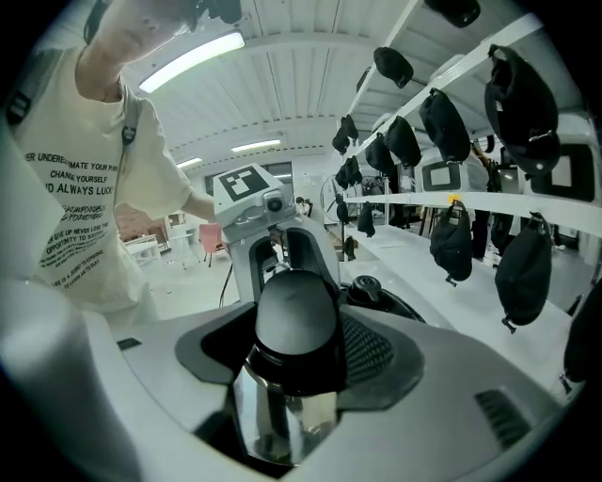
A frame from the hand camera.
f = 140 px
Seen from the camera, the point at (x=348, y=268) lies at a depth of 1.7 metres.
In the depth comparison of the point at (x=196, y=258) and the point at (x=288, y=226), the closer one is the point at (x=288, y=226).
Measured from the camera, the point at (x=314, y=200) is 4.3 metres away.
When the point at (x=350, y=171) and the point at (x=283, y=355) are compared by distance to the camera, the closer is the point at (x=283, y=355).
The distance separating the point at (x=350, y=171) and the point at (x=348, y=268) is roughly 1.1 metres.
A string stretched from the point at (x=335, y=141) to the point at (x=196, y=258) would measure 3.7 metres.
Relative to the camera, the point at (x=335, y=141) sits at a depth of 1.4 metres.
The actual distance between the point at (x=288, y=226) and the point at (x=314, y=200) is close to 4.3 metres.
